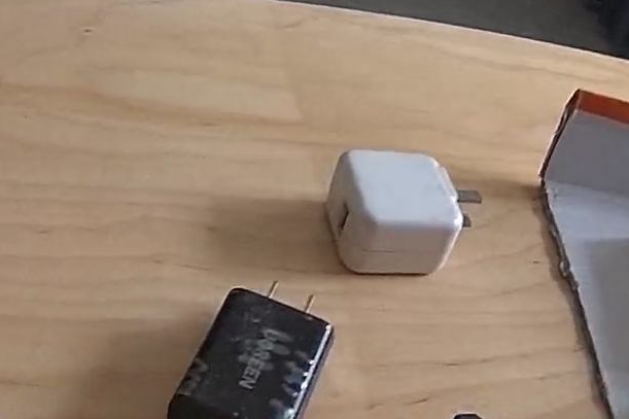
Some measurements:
**Which direction, left or right, must x grow across the image so that the black charger at (253, 379) gets a larger x than the white charger at (395, 214)?**
Left.

**If a banner gradually covered the image from the top down, which of the black charger at (253, 379) or the white charger at (395, 214) would be hidden first?**
The white charger.

